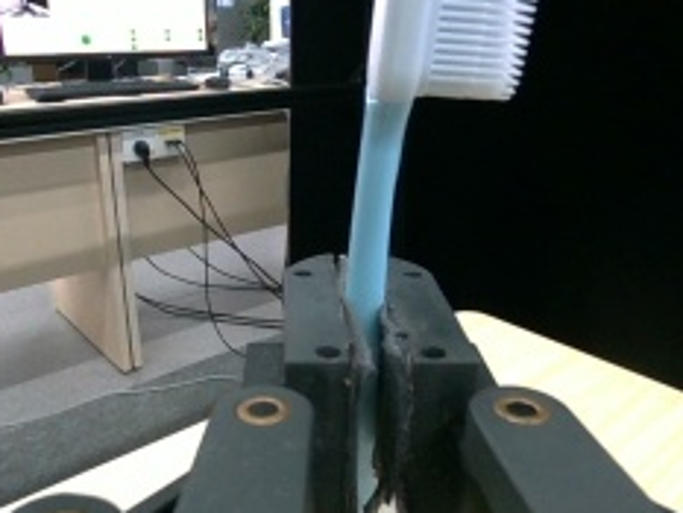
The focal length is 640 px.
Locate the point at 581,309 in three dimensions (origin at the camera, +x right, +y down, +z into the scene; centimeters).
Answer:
(45.6, 10.1, 124.2)

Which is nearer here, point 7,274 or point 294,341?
point 294,341

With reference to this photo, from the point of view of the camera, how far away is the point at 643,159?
1.095 m

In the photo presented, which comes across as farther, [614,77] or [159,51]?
[159,51]

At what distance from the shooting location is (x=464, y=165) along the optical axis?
1.377 m

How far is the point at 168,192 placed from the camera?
64.88 inches

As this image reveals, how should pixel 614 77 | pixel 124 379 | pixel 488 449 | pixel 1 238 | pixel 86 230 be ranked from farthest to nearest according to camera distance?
pixel 124 379 → pixel 86 230 → pixel 1 238 → pixel 614 77 → pixel 488 449

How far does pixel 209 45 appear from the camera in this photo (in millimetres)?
1925

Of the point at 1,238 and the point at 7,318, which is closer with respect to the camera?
the point at 1,238

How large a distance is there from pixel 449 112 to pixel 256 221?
730 mm

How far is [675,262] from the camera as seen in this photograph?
108.9 centimetres

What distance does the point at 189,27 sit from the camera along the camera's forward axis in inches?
73.47

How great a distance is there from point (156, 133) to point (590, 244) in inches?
40.47

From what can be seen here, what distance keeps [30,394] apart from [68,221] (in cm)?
48.9

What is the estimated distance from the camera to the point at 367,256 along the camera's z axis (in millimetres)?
94

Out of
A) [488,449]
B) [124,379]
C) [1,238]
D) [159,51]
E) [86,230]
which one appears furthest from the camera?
[159,51]

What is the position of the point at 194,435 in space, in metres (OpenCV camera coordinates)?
(-0.111, 0.135, 0.471)

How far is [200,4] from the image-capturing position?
6.113 ft

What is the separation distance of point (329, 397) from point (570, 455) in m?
0.029

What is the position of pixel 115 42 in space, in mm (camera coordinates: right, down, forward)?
(-632, -598, 1745)

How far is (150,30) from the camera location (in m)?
1.796

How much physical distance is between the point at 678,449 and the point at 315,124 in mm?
1086

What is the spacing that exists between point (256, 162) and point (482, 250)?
733mm
